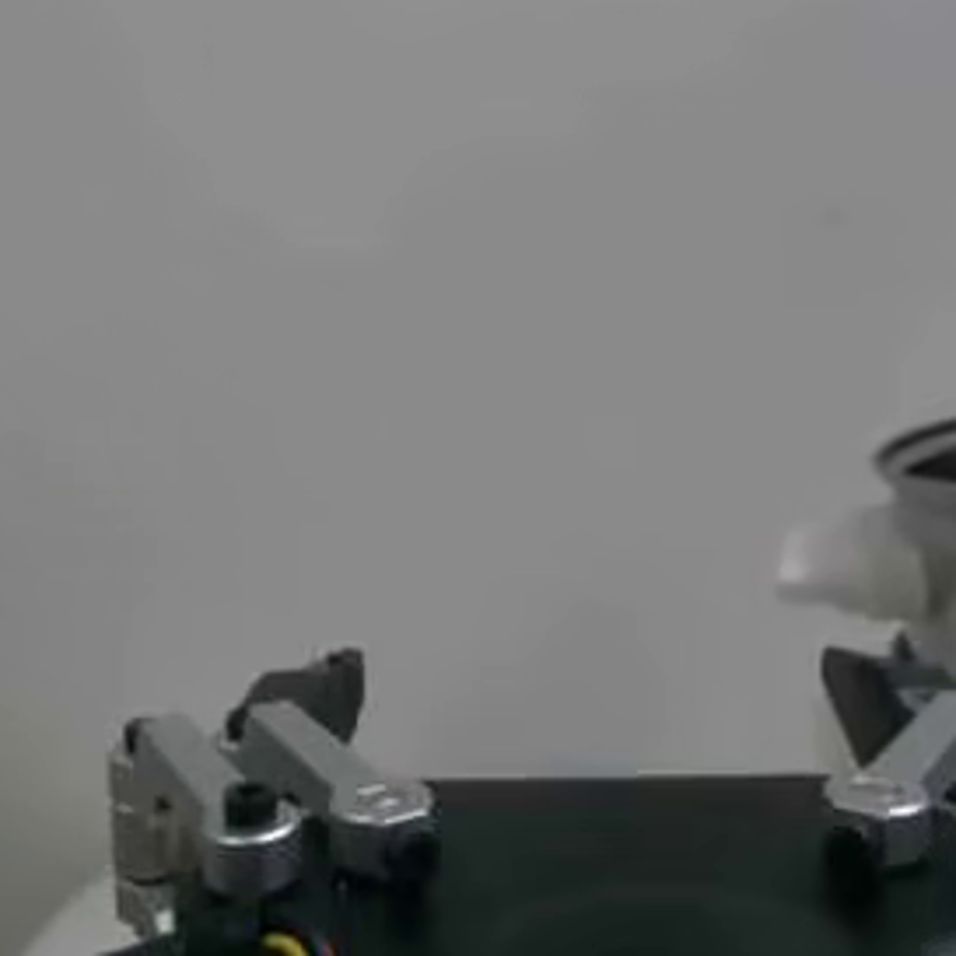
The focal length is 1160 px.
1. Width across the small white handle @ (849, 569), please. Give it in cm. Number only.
4.3
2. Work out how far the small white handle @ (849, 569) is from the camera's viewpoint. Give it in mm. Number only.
348
